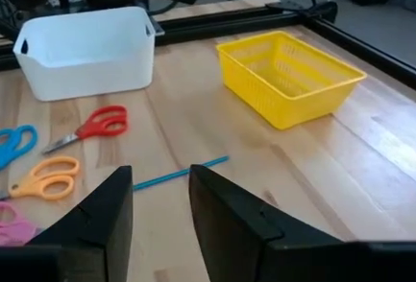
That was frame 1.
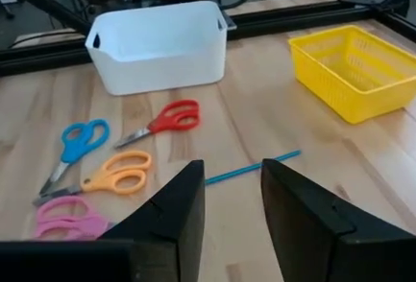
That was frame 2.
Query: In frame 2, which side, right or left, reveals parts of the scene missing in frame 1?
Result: Left.
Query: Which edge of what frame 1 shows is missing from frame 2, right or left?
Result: Right.
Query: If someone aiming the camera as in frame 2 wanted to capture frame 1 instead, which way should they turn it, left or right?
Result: Right.
